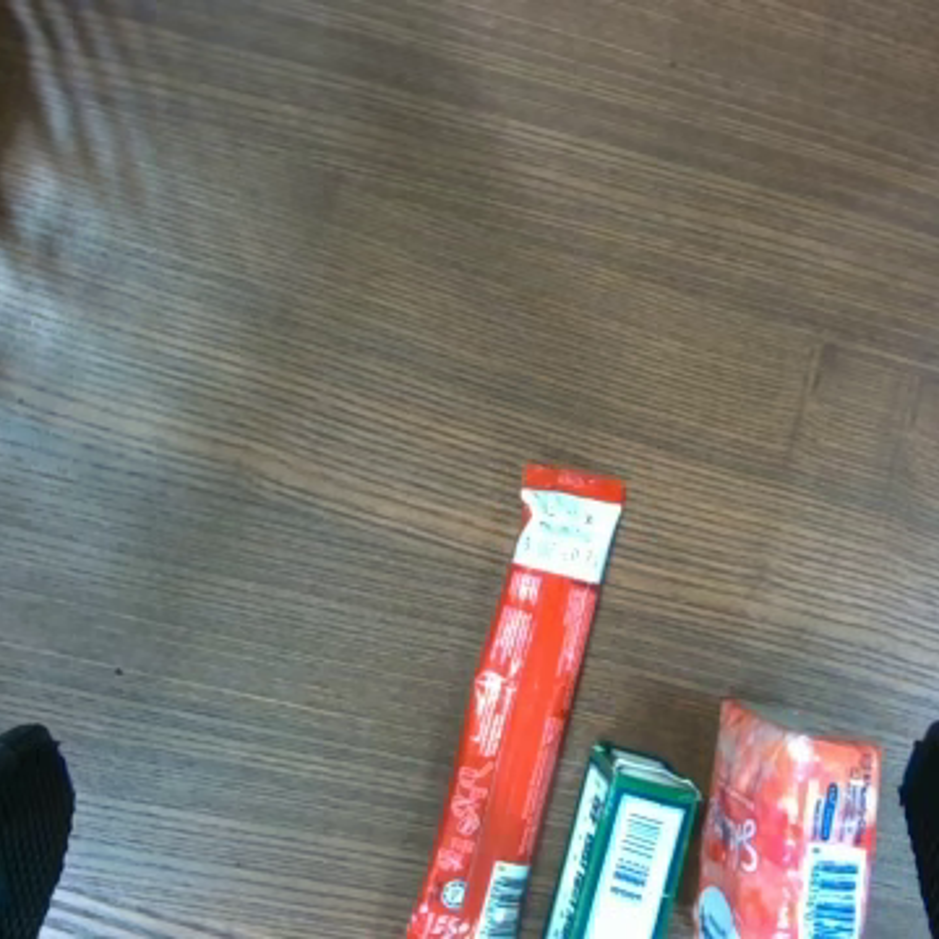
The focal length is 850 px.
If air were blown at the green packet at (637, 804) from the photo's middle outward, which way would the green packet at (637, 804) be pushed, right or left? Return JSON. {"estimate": "right"}
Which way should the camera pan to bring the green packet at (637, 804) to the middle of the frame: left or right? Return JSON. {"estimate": "right"}
